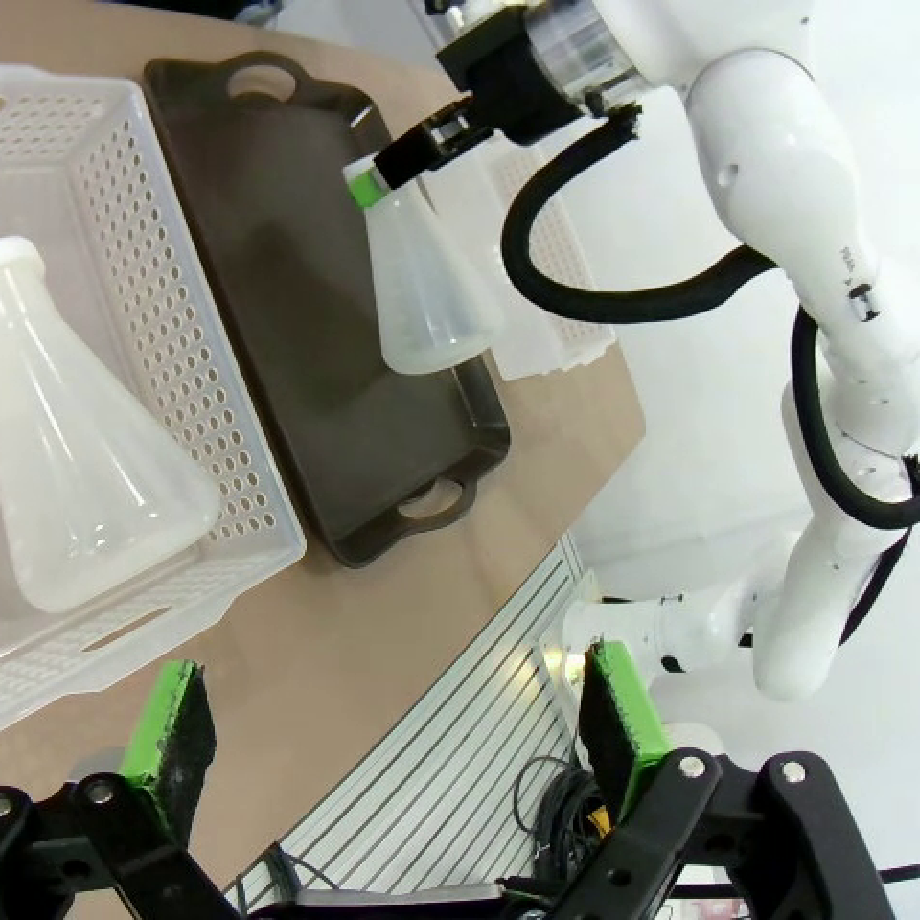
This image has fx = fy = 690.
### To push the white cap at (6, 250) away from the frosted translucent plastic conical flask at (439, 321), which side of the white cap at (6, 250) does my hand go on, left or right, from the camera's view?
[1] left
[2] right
2

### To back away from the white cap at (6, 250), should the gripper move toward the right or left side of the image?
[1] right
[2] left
1

